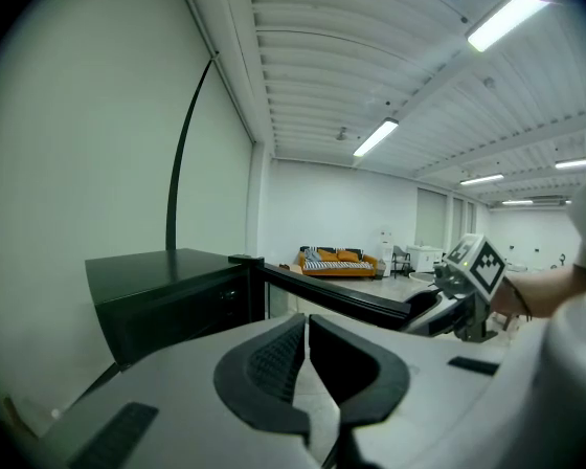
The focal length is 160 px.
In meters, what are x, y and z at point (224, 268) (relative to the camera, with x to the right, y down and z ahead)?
(-0.172, 0.084, 0.378)

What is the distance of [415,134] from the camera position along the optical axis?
2102 millimetres

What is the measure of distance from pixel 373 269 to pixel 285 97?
375.6 cm

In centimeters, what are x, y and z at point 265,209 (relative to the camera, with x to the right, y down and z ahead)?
(-61.6, -54.4, 347.3)

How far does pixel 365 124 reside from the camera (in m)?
2.213

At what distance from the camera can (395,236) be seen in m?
3.985

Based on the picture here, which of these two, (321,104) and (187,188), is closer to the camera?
(187,188)

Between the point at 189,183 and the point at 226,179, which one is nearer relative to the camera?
the point at 189,183

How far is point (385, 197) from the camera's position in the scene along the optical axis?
3.929m

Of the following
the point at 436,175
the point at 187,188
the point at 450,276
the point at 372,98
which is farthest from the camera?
the point at 436,175

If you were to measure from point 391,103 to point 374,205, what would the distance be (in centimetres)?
271.6

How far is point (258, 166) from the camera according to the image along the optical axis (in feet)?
8.937

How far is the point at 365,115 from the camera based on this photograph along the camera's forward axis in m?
1.998

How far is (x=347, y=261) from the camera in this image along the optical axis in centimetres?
359.4

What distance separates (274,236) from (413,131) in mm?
3653

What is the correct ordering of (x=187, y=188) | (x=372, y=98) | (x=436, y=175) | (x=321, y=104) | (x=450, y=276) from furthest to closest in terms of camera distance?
(x=436, y=175) → (x=321, y=104) → (x=372, y=98) → (x=187, y=188) → (x=450, y=276)

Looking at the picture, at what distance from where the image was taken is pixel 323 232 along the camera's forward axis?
3937mm

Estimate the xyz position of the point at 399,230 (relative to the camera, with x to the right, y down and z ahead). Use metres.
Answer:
(3.041, -0.115, 3.983)

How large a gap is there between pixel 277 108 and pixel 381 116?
5.348 ft

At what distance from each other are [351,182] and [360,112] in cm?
206.3

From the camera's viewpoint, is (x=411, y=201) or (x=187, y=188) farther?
(x=411, y=201)

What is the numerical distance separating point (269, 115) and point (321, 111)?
86.0 cm

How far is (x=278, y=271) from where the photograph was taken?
17.65 inches
